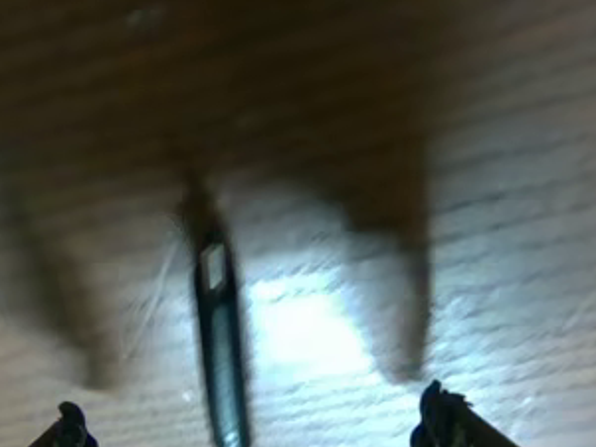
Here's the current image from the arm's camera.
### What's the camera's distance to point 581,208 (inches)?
3

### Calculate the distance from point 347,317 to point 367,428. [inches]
1

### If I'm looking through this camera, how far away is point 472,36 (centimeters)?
8

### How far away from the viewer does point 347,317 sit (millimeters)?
96

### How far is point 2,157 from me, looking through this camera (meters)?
0.08

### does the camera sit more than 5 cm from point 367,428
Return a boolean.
true

